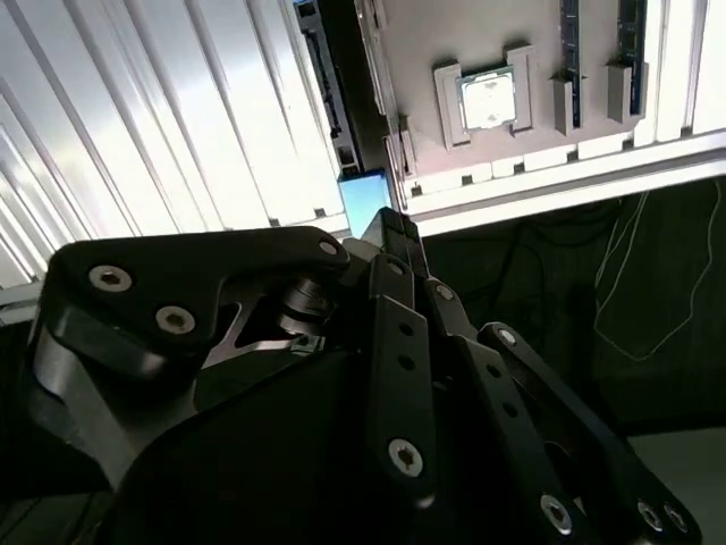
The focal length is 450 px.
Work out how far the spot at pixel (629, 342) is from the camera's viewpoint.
146.5 centimetres
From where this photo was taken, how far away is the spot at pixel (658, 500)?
8.6 centimetres
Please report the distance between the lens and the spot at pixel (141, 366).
6.8 centimetres
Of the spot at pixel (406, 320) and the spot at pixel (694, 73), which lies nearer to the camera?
The spot at pixel (406, 320)
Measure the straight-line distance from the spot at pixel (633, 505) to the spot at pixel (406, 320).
5.4 centimetres
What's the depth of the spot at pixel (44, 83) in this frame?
32.3 centimetres
